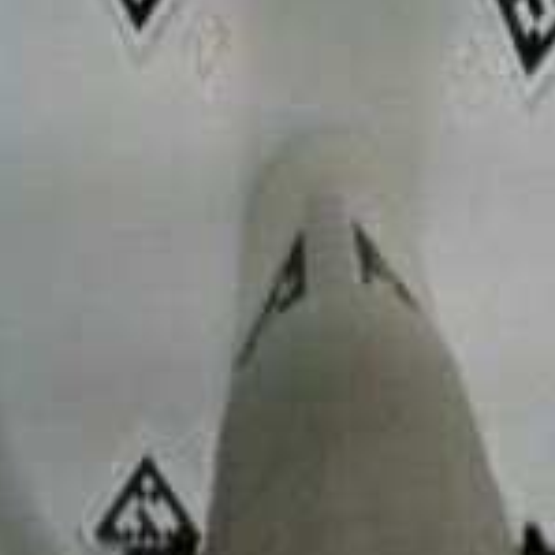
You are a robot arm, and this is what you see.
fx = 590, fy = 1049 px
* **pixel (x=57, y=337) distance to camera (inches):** 6
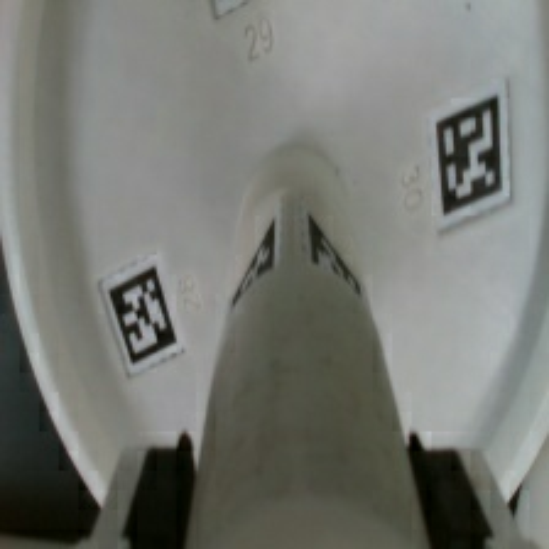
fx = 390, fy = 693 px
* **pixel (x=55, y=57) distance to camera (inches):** 5
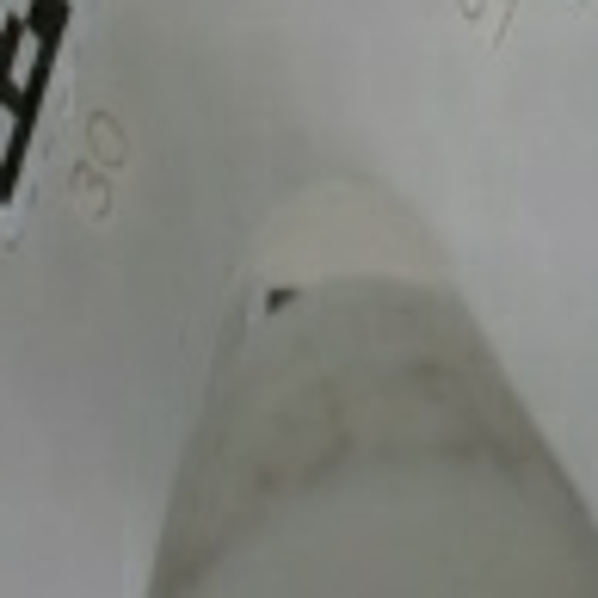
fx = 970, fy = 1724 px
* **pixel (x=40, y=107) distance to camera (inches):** 6
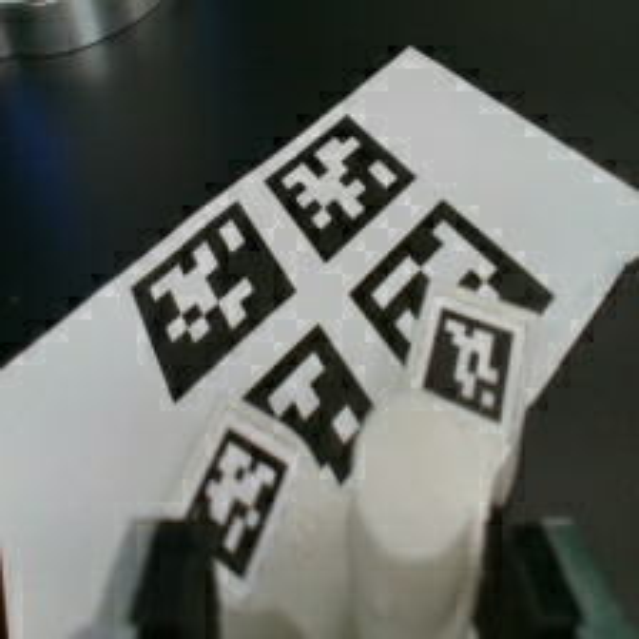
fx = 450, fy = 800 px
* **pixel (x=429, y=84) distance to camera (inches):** 9
